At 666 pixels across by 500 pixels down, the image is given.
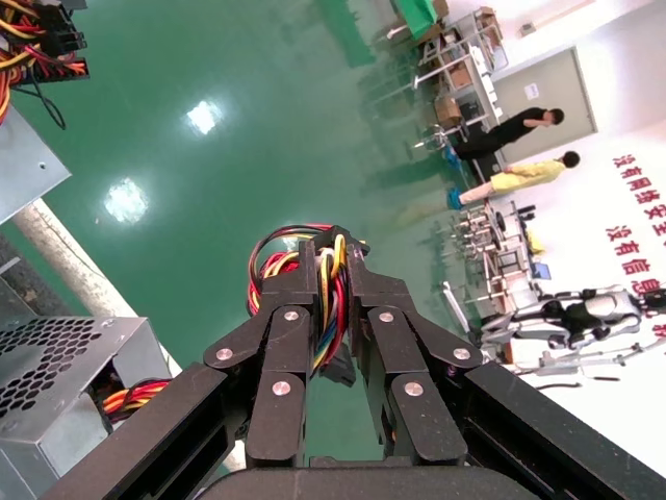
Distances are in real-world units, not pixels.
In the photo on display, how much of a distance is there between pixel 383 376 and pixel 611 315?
3.990 metres

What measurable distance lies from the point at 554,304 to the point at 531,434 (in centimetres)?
414.6

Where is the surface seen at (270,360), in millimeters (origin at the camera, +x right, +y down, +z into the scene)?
(-13, 23, 94)

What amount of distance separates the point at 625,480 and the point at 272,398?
58 mm

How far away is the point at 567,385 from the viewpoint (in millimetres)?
4151

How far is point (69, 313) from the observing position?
388 millimetres

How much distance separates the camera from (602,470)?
0.241 feet

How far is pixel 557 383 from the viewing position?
4.177m

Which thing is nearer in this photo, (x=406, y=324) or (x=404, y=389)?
(x=404, y=389)

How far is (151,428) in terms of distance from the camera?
7.7 cm

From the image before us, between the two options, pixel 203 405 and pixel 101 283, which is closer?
pixel 203 405

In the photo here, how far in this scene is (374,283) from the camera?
5.13 inches

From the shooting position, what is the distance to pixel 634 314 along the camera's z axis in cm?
344.4

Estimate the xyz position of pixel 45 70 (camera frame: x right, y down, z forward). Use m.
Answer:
(-0.166, -0.104, 0.250)

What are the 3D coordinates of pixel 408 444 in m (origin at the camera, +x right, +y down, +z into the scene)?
(0.013, 0.033, 0.078)

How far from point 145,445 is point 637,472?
0.259ft

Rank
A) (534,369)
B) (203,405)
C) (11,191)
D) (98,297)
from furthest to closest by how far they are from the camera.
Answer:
(534,369)
(98,297)
(11,191)
(203,405)

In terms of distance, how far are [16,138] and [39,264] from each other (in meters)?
0.165

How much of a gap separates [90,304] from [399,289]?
1.081 feet

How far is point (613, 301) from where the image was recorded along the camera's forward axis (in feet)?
11.514

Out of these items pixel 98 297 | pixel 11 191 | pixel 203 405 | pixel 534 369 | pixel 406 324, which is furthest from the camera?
pixel 534 369

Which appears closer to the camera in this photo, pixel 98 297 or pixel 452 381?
pixel 452 381

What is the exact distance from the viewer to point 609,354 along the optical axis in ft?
13.240
